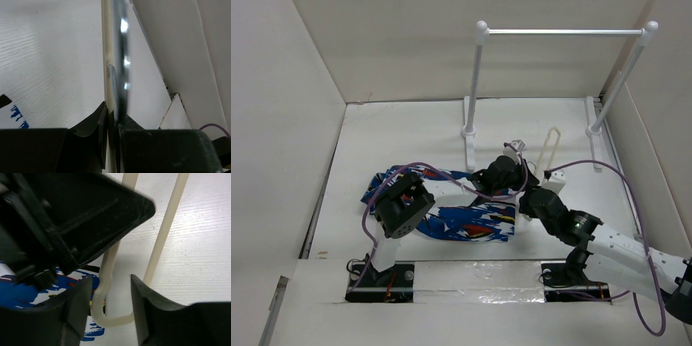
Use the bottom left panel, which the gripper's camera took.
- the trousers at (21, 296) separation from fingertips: 19 cm
